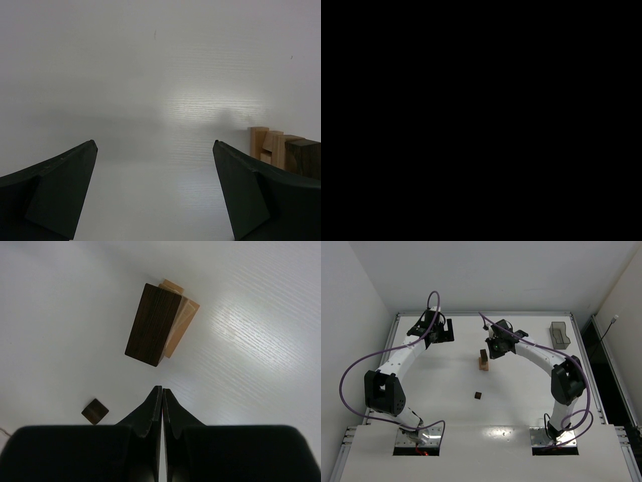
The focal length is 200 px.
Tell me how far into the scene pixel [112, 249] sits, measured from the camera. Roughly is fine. 9 inches
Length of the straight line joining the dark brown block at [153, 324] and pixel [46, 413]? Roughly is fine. 11 inches
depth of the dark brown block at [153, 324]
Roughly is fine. 6 inches
